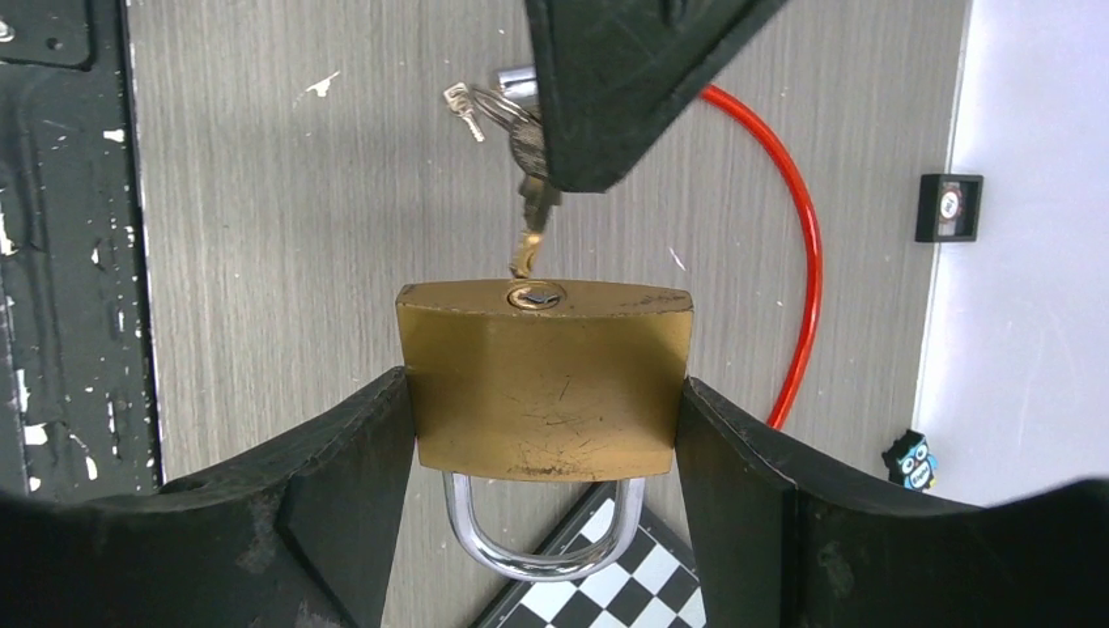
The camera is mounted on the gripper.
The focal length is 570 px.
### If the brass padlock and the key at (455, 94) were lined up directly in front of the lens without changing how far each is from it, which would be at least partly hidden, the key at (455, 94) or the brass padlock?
the key

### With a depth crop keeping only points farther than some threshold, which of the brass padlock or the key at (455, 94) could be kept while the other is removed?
the key

